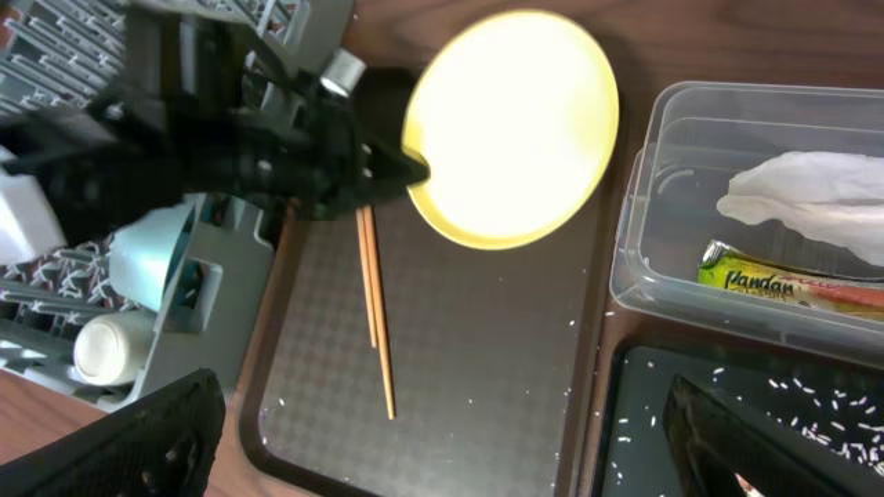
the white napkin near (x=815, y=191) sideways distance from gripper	Right: 25.1 centimeters
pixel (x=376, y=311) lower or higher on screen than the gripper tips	Higher
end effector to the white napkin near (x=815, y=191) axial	21.6 centimeters
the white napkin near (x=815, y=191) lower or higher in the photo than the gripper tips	Higher
